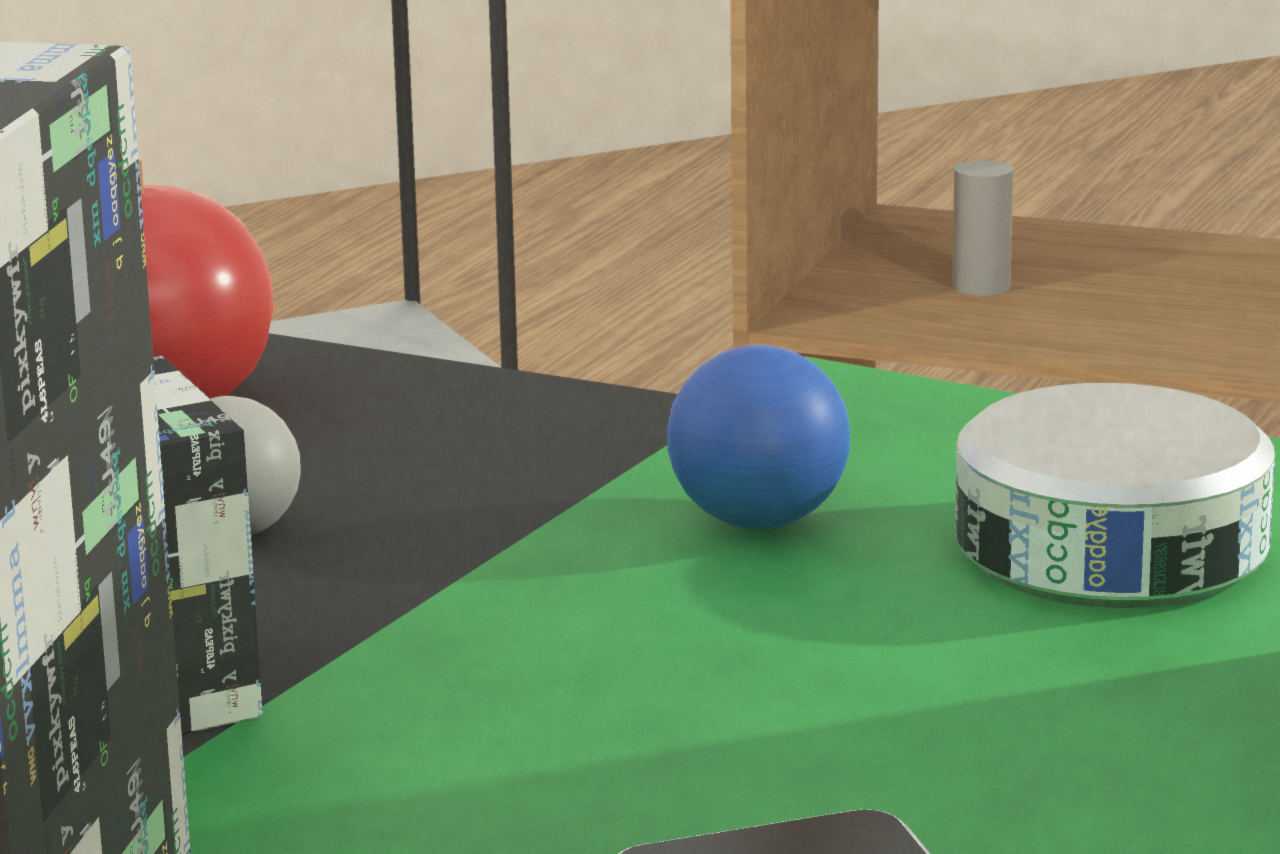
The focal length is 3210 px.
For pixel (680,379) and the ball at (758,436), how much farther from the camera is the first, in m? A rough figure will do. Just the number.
2.0
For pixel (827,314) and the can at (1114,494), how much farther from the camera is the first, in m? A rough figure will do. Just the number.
1.2
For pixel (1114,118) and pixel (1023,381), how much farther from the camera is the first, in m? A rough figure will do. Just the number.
0.8
